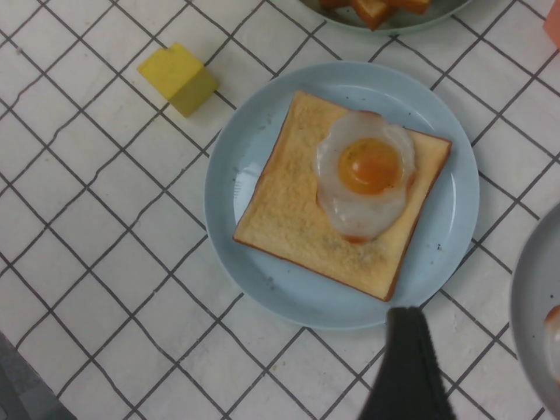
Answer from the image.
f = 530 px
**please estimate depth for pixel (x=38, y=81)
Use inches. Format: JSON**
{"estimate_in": 17.5}

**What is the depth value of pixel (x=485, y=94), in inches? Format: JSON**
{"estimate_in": 14.7}

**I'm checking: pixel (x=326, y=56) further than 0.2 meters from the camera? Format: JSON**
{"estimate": true}

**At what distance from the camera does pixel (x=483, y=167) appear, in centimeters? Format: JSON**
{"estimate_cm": 36.2}

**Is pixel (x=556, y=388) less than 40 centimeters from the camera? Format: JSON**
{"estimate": true}

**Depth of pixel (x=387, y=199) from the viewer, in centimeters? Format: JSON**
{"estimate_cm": 34.8}

